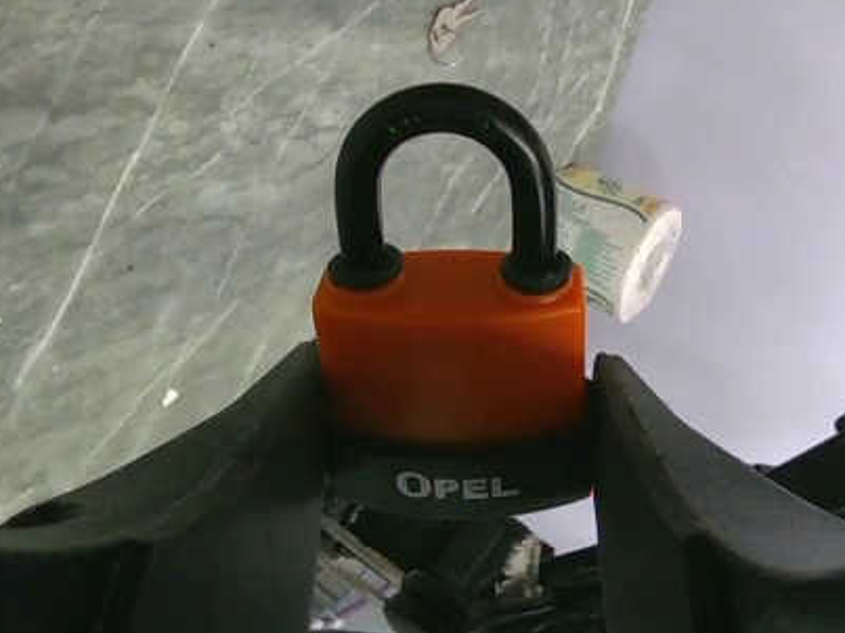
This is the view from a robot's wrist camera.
<question>If the image were flipped so that up becomes down, which side of the paper roll would the orange padlock be on, left or right?</question>
<answer>Left.</answer>
<question>Suppose the orange padlock is to be moved into the paper roll's column of the photo. Is the needed shift toward the right?</question>
<answer>Yes.</answer>
<question>Were both items moved onto the same ray from the camera without changing their distances, which would be the occluder, the paper roll or the orange padlock?</question>
<answer>The orange padlock.</answer>
